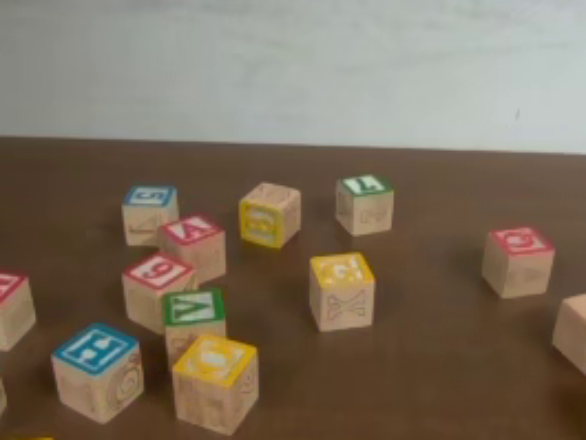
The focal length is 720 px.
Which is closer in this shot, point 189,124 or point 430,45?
point 430,45

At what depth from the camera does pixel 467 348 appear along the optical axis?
0.385m

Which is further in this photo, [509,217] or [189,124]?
[189,124]

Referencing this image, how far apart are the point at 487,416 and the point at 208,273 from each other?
0.185m

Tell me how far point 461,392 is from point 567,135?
1.096 feet

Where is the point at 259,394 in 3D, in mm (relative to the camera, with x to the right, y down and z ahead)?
(-16, 86, 353)

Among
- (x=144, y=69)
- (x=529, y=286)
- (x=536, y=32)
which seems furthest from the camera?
(x=144, y=69)

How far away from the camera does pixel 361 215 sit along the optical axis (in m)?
0.483

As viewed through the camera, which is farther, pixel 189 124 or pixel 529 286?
pixel 189 124

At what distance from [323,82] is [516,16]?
0.160m

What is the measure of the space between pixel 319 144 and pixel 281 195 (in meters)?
0.165

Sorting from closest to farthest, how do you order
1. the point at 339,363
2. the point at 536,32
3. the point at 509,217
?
the point at 339,363 < the point at 509,217 < the point at 536,32

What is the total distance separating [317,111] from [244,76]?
2.67 inches

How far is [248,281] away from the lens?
0.440 metres

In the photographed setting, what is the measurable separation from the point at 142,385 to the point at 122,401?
13 mm

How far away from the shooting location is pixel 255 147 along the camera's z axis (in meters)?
0.626

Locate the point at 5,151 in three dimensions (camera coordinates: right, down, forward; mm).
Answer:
(-245, -58, 615)

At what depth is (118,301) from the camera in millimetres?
424

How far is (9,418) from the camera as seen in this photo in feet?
1.109

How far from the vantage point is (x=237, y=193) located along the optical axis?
54.8cm

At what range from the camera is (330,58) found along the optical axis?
591mm

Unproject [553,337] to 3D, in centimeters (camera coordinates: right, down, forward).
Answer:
(14.2, 6.4, 38.6)

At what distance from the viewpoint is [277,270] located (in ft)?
1.487
